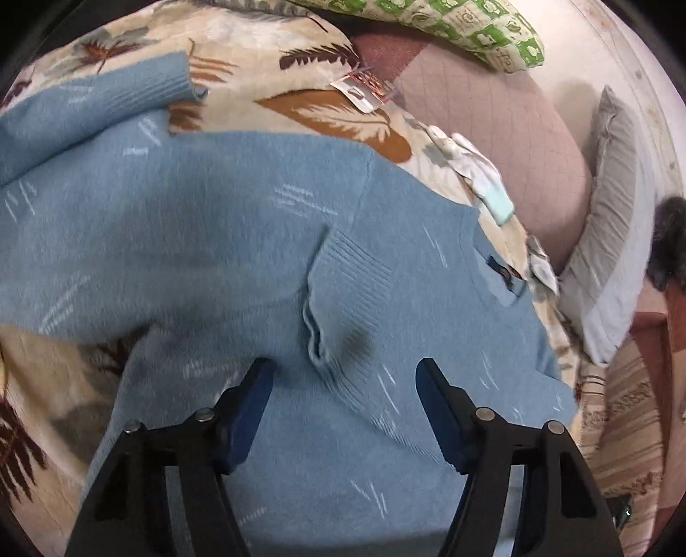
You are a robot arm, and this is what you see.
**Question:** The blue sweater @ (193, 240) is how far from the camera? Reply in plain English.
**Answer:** I'd estimate 10.7cm.

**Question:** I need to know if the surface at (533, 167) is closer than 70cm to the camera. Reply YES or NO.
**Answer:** YES

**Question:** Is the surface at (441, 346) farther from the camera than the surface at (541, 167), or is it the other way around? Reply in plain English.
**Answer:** The surface at (541, 167), I'd say.

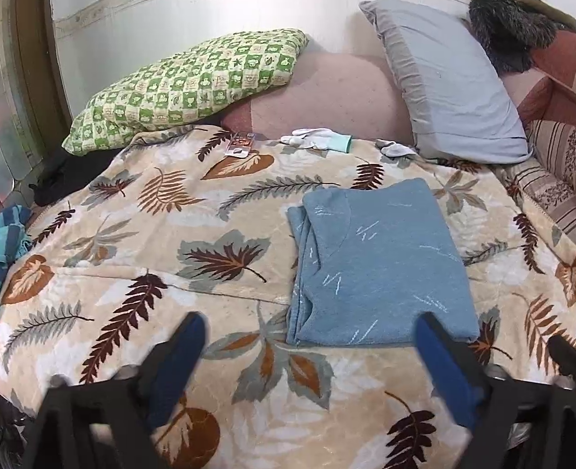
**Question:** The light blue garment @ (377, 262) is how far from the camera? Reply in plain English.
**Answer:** I'd estimate 34.6cm.

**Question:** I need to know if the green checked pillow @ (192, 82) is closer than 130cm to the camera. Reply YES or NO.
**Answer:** YES

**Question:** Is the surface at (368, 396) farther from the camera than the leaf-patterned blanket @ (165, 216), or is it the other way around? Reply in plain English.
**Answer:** The leaf-patterned blanket @ (165, 216), I'd say.

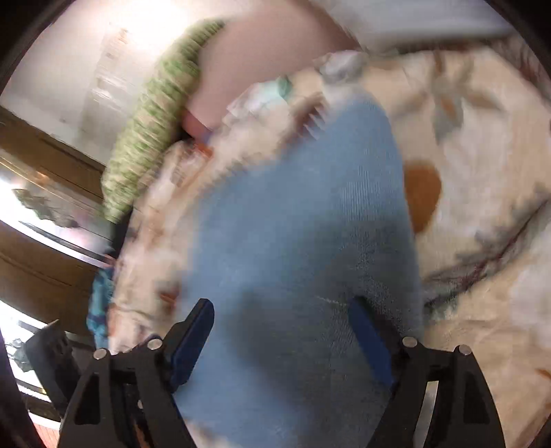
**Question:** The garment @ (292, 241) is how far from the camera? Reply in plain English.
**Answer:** I'd estimate 18.4cm.

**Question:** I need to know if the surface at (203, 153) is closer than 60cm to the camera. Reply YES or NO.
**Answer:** YES

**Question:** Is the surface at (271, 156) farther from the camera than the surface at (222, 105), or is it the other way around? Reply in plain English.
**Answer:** The surface at (222, 105), I'd say.

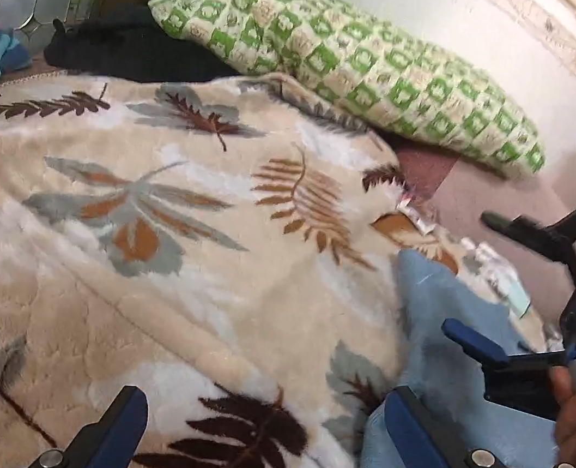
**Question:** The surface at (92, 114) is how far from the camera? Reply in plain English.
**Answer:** I'd estimate 28.7cm.

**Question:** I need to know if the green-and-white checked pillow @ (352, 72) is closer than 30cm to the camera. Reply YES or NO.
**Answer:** NO

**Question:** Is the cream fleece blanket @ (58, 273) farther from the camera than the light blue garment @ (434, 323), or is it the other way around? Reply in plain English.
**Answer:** The light blue garment, I'd say.

